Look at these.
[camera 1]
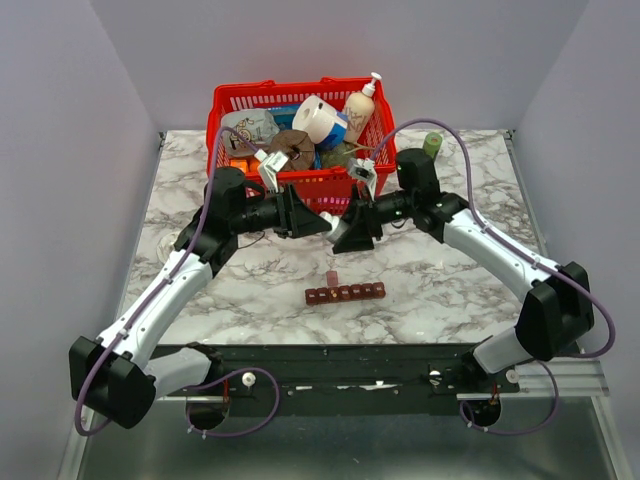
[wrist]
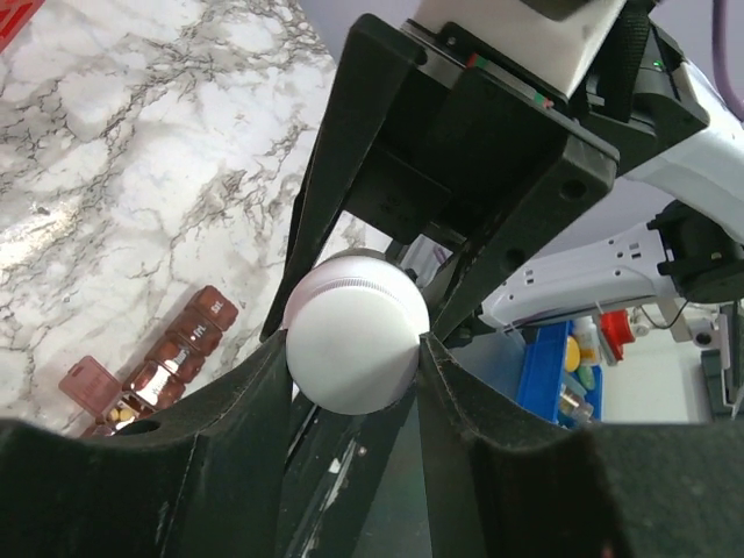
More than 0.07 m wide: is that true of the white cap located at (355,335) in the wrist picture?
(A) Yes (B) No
(B) No
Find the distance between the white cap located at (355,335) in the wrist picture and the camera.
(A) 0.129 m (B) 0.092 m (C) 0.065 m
(A) 0.129 m
